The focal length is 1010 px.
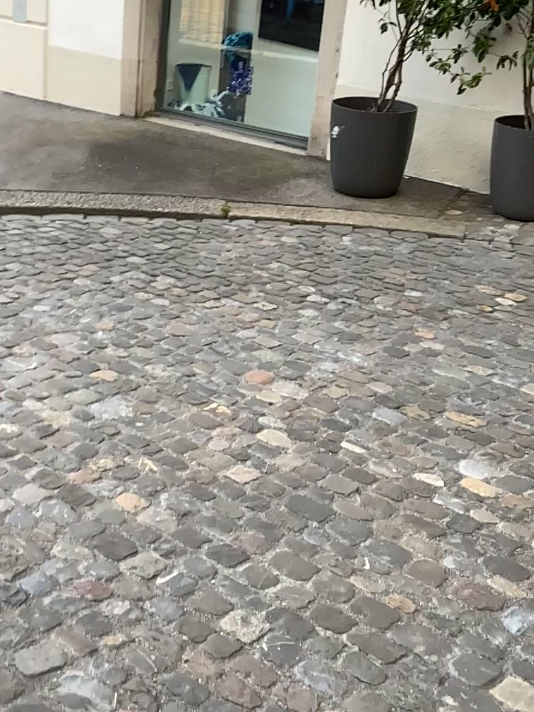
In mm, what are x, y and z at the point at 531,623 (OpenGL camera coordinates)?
(624, -632, -2385)

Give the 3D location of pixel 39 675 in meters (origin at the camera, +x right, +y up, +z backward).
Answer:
(-0.48, -0.67, -2.11)

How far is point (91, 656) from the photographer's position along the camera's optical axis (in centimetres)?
217

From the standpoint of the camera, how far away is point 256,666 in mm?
2188

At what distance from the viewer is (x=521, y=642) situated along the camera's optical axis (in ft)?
7.61

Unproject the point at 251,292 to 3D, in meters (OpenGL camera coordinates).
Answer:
(-0.07, 0.28, -4.49)

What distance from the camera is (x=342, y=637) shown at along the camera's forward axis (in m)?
2.30

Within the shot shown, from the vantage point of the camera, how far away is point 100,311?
4.16 metres

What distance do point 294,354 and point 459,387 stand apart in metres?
0.63

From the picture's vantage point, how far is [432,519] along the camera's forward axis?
2.80m

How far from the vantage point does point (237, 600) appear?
2.40 metres

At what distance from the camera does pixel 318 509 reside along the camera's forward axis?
9.20ft

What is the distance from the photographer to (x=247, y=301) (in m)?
4.37
